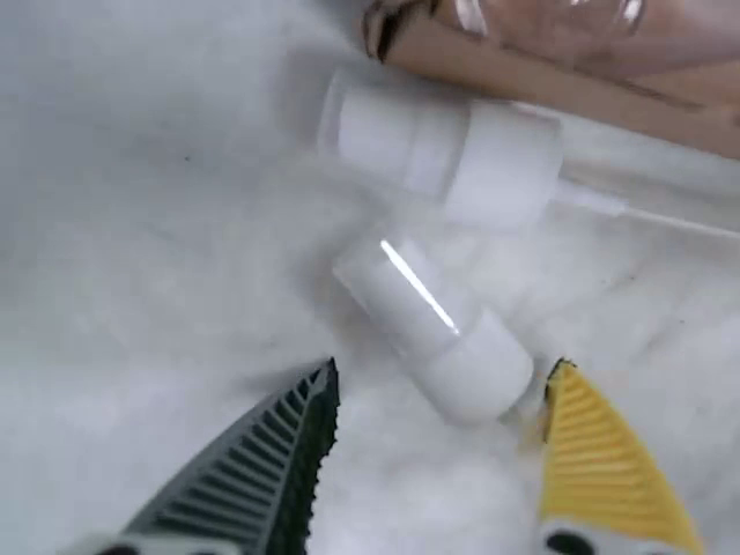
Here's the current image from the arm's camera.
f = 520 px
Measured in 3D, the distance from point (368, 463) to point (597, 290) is 7.6 cm.
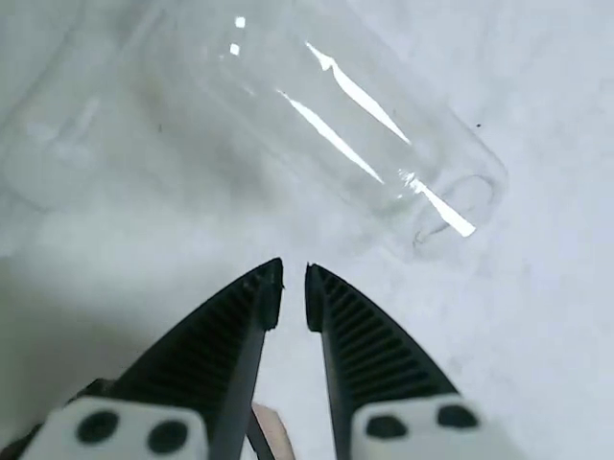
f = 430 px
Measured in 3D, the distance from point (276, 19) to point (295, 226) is 7.0 cm.
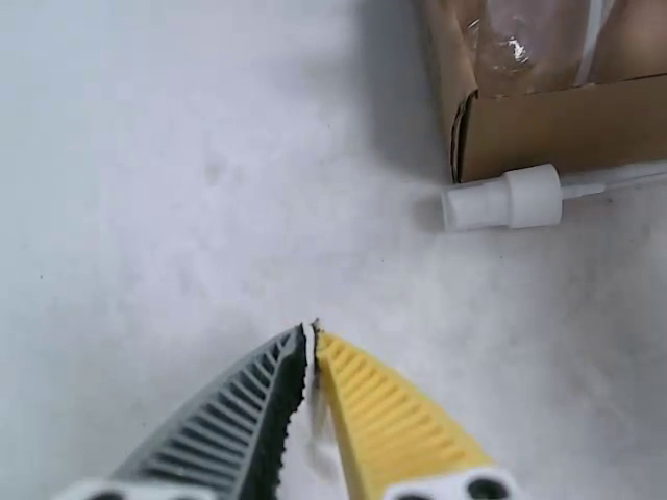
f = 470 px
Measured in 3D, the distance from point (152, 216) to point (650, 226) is 19.7 cm.
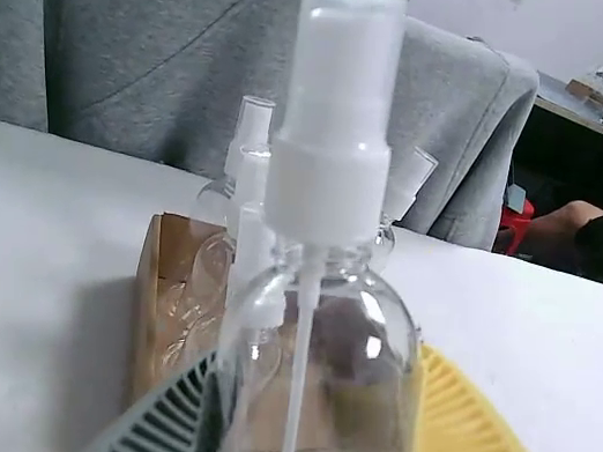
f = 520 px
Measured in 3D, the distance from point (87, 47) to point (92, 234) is 17.3 cm.
